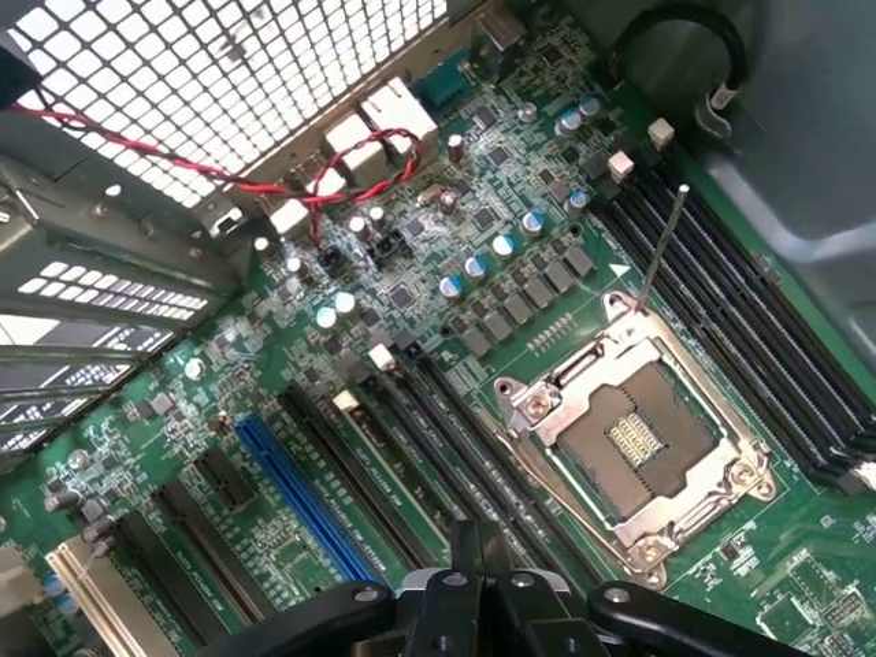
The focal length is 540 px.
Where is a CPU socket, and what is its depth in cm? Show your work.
Pixel: (627, 430)
Edge pixels: (567, 359), (702, 527)
Apparent span = √((702 - 567)² + (527 - 359)²) = 216 px
Physical span ≈ 8.3 cm
Depth = focal length · physical span / apparent span = 540 · 8.3 / 216 = 20.8 cm
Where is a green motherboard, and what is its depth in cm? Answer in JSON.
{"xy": [780, 567], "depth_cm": 21.0}
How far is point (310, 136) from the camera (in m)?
0.192
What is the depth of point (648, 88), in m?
0.217
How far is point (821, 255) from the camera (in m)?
0.200
